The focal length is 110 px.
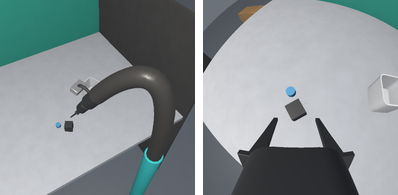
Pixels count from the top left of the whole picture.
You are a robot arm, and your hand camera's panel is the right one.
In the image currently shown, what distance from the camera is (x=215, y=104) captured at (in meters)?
0.353

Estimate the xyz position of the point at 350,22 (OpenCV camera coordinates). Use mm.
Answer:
(245, -363, 404)

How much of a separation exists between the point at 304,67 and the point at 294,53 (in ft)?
0.244

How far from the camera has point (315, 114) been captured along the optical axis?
0.300 metres

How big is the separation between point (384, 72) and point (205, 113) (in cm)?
74.3

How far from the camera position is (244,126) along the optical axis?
0.312m

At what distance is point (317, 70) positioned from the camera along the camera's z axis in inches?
13.38

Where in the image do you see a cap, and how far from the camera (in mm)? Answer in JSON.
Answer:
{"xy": [290, 91], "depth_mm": 310}

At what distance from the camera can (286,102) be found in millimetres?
320

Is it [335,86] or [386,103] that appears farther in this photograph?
[335,86]

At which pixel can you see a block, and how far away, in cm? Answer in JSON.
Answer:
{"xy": [295, 110], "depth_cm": 26.9}

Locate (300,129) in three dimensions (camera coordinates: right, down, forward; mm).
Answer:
(0, 89, 292)

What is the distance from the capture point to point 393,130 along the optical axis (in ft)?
0.824

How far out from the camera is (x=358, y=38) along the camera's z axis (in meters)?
0.367

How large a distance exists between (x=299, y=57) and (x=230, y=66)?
309 mm

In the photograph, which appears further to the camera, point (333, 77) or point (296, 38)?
point (296, 38)

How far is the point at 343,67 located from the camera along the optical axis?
1.094 feet

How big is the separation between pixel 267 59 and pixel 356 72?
0.320 m

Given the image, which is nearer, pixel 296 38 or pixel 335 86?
pixel 335 86

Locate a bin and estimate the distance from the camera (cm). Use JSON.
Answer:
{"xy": [390, 94], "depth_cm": 27.4}
